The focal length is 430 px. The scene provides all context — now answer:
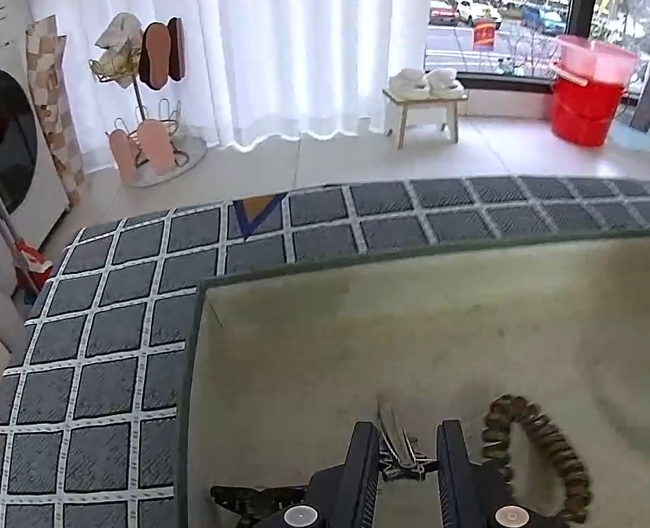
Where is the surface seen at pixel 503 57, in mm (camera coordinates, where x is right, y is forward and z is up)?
(753, 1679, 973)

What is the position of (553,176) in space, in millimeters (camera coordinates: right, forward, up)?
(179, 306, 76)

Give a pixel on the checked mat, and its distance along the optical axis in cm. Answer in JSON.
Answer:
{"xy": [92, 371], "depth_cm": 20.7}

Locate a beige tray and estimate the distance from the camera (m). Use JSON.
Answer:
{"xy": [440, 308], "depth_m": 0.207}

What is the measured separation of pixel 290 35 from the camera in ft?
4.820

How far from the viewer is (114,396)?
193 mm

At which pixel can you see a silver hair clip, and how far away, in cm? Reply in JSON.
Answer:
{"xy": [398, 447], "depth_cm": 15.3}

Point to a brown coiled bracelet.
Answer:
(551,447)

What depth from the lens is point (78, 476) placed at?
0.160 m

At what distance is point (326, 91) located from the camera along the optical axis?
5.358ft

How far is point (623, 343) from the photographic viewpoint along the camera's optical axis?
17.8cm

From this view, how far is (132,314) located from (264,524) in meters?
0.194

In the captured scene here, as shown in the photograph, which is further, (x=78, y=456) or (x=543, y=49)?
(x=543, y=49)

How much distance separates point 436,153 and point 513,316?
1451mm

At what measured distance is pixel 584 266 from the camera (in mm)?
204

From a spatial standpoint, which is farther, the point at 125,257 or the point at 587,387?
the point at 125,257

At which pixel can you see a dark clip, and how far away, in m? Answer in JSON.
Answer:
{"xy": [252, 499], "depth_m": 0.130}

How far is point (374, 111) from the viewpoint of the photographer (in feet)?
5.564

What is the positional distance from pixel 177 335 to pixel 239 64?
156.6 centimetres

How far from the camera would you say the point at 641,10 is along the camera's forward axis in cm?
139.6

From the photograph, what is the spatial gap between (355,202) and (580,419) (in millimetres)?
196

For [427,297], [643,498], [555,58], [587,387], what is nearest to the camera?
[643,498]
